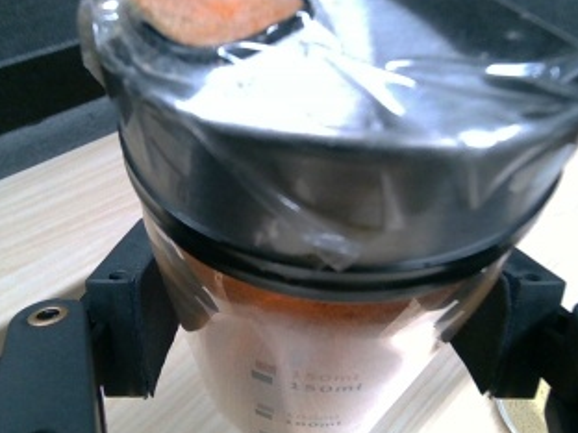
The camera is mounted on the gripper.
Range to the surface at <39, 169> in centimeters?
About 41.4 centimeters
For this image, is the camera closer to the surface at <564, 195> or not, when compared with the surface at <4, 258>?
No
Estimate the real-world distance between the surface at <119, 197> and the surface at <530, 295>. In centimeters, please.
About 38.8 centimeters
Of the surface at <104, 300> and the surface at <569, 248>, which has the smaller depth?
The surface at <104, 300>
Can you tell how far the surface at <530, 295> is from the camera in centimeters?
About 7.5 centimeters
